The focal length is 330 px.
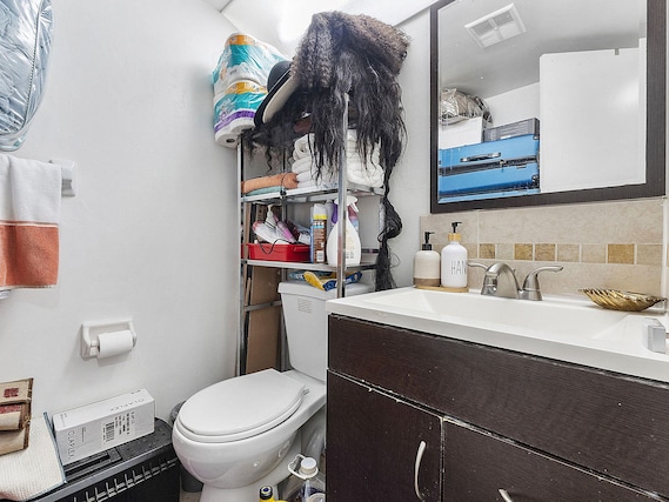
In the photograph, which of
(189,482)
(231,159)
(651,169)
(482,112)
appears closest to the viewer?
(651,169)

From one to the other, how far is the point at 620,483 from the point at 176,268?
4.94 feet

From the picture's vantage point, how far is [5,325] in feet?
3.46

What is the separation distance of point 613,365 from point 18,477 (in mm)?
1335

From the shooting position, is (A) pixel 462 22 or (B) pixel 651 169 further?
(A) pixel 462 22

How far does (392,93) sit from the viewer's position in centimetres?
128

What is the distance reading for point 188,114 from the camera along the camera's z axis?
1474mm

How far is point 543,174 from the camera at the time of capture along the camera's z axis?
3.26ft

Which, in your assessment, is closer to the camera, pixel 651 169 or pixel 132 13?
pixel 651 169

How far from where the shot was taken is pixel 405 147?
1322mm

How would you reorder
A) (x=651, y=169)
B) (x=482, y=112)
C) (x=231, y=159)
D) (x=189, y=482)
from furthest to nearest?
(x=231, y=159) → (x=189, y=482) → (x=482, y=112) → (x=651, y=169)

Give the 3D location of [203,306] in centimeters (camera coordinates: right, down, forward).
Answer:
(-63, 27, 155)

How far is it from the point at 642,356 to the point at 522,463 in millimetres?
259

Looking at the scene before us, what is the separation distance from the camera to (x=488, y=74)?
1.11m

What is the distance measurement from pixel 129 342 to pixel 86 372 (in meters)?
0.18

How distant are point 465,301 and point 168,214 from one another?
1.25m

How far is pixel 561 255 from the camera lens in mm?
967

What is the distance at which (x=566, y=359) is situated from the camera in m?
0.53

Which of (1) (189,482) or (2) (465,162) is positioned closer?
(2) (465,162)

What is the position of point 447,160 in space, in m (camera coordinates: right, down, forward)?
(0.41, -0.33, 1.19)

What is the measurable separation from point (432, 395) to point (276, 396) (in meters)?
0.69

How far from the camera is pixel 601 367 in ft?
1.65

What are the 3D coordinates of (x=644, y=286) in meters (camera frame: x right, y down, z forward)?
(0.79, 0.09, 0.85)
